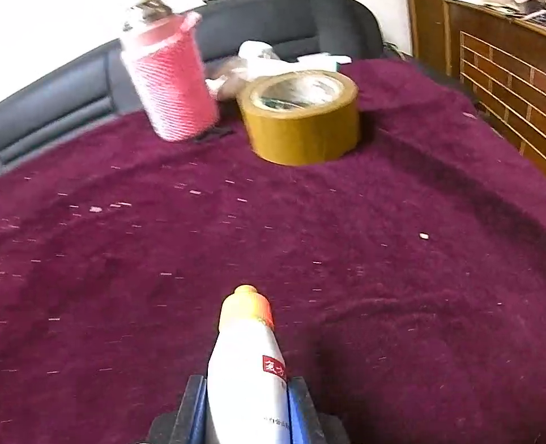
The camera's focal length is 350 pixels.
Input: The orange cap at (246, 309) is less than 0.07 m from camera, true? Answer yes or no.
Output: No.
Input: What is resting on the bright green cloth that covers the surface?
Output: The cloth is dark maroon, not green; a roll of tape is among the items on it.
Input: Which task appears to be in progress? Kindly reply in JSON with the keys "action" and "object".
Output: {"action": "holding or moving with a gripper", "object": "white bottle with an orange tip"}
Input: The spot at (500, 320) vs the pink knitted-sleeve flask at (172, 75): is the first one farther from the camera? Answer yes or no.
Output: No.
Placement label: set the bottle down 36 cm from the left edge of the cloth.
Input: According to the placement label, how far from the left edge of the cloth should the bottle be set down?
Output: 36 cm
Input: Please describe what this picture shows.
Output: A gripper holds a white bottle with an orange tip above a dark maroon cloth, on which a roll of brown tape, a container with a pink textured covering and some white items rest near a black padded backrest.
